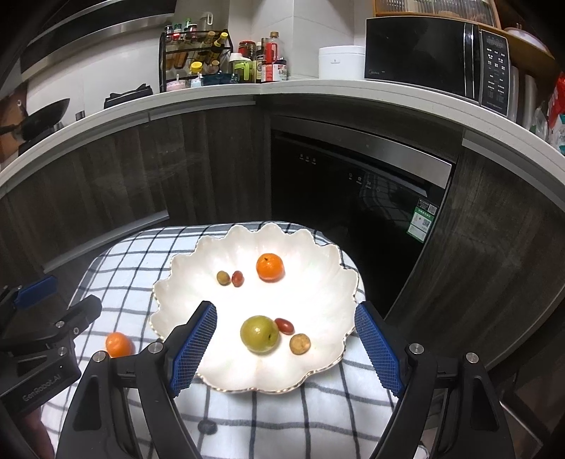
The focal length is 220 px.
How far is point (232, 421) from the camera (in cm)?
18.5
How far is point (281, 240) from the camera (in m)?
0.381
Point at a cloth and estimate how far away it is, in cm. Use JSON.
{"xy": [318, 417], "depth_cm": 19.0}
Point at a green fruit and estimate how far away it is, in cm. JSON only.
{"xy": [259, 334], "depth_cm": 23.9}
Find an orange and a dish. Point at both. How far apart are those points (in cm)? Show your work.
Orange: pixel (269, 267), depth ≈ 34.7 cm
Dish: pixel (282, 370), depth ≈ 23.3 cm
Offset in the image plane ≈ 11.8 cm
Depth offset = 34.7 − 23.3 = 11.4 cm
Distance = √(offset in the image plane² + depth offset²) = √(11.8² + 11.4²) = 16.4 cm
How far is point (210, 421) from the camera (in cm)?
18.1
